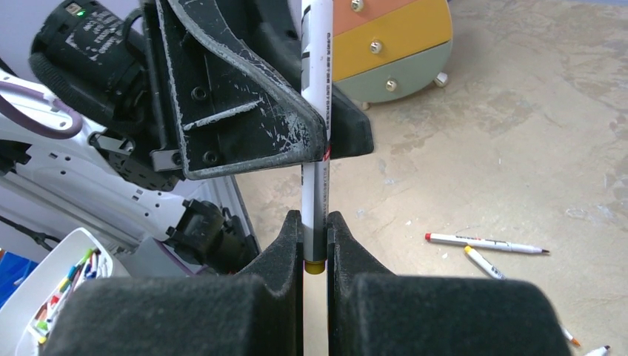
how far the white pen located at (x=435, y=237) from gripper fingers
12.1 inches
